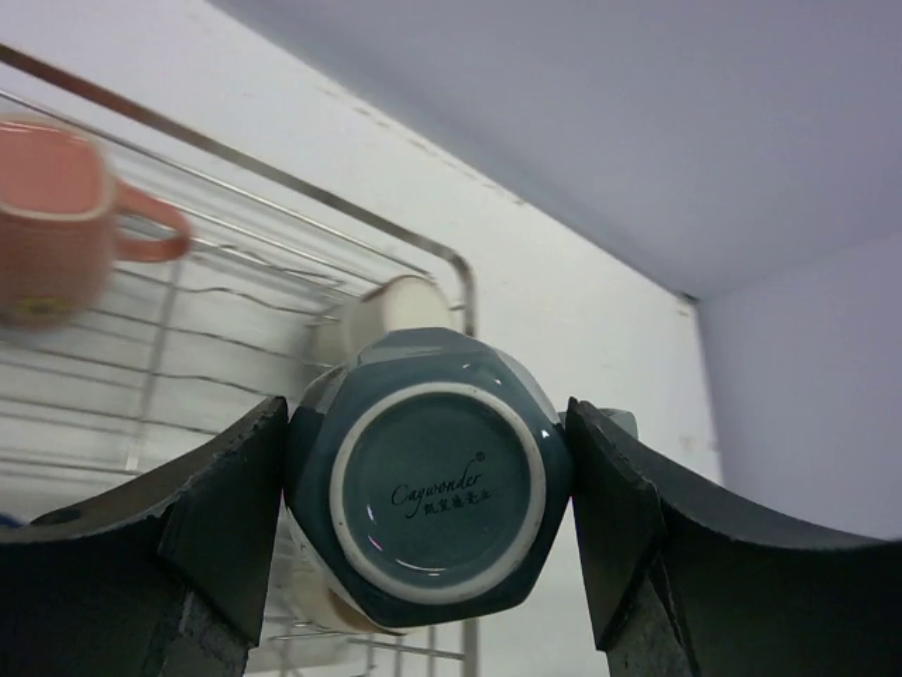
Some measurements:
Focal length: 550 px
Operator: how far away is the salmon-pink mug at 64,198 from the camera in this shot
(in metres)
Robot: 0.234 meters
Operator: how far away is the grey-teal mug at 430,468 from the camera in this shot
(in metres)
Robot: 0.116 meters
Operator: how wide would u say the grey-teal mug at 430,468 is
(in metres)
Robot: 0.062 meters
